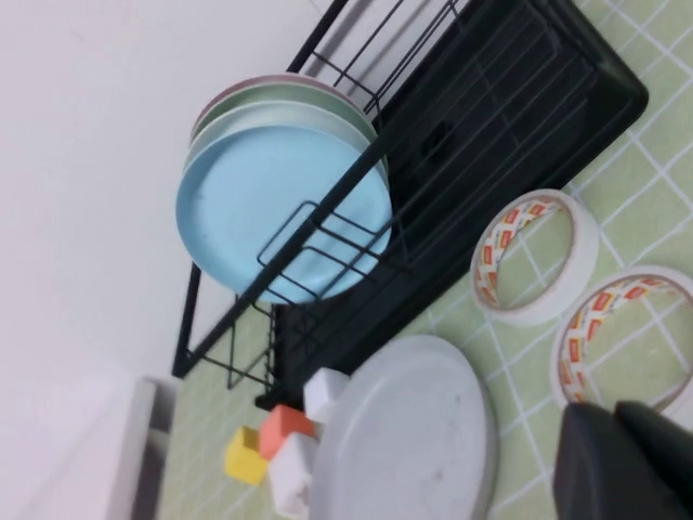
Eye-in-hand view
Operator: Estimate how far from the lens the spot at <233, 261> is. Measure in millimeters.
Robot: 612mm.
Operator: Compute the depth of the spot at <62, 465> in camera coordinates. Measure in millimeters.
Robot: 1175mm.
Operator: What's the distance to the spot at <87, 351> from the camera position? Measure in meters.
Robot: 0.989m.
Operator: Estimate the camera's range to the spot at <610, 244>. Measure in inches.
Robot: 16.0in.
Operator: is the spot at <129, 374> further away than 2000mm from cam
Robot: Nope.
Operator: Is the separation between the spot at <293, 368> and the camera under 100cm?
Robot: Yep.
